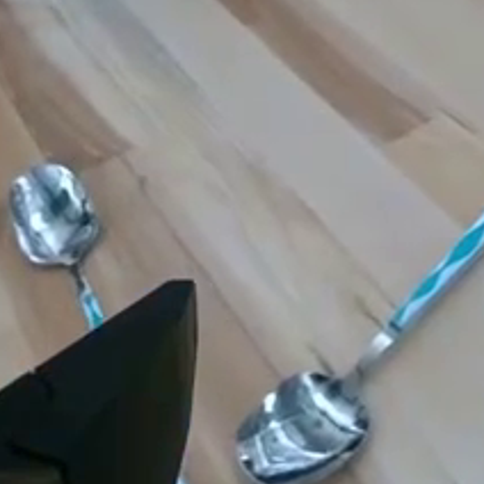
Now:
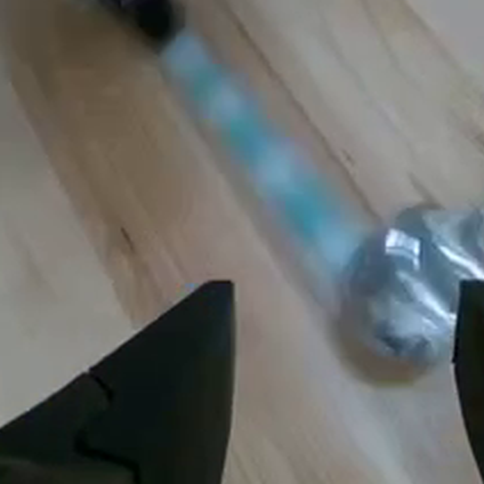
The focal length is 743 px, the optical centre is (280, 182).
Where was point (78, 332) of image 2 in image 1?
out of view
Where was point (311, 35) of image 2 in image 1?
[233, 242]
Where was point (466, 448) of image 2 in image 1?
out of view
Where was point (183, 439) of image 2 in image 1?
on the gripper
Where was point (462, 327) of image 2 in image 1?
on the gripper
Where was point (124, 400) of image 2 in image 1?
on the gripper
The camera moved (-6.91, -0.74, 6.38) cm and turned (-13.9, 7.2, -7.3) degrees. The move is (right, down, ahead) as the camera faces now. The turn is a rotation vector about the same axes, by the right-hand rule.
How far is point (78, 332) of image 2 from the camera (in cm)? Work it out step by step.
Same point in image 1: out of view, so can't triangulate
Depth by eye ~ 20.4 cm
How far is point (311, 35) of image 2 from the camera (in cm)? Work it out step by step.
Same point in image 1: (233, 242)
Lens distortion: small
Corrected for the turn = (233, 242) rotated by (13.9, -7.2, 7.3) degrees = (141, 47)
Shift in x = 141 - 311 = -170 px
Pixels from centre = 141 - 280 = -139 px
Depth = (focal length * move right - pixels from centre * move ahead) / shift = (743 * (-6.91) - (-139) * 6.38) / (-170) = (-5134.13 - (-886.82)) / (-170) = -4247.31 / (-170) = 25.0 cm
